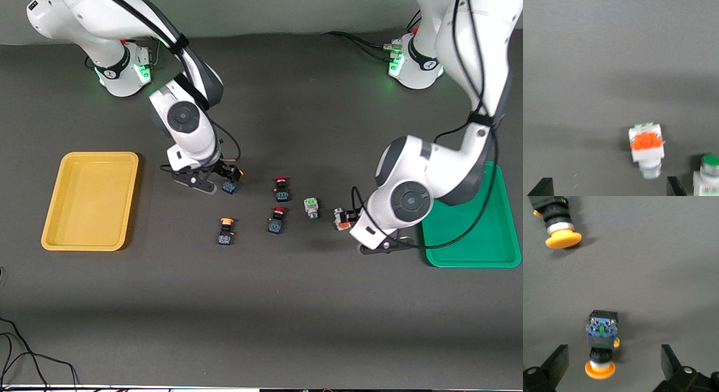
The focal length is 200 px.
Give me the depth of the white green-faced button near (711, 179). (in centimetres) Answer: 25.0 centimeters
Exercise: find the lateral displacement from the fingertips to the white green-faced button near (711, 179). (in centimetres) Answer: right: 11.8 centimeters
